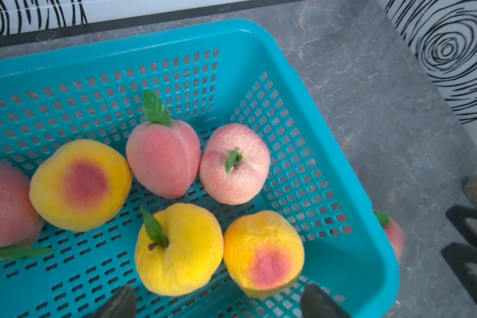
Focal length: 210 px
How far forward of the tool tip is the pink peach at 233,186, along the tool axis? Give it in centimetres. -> 10.9 centimetres
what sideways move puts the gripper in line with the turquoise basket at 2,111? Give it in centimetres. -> 16.3 centimetres left
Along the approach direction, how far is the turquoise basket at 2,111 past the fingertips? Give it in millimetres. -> 100 millimetres
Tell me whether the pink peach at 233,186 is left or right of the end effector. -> right
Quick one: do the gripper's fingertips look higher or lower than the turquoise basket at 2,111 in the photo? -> lower
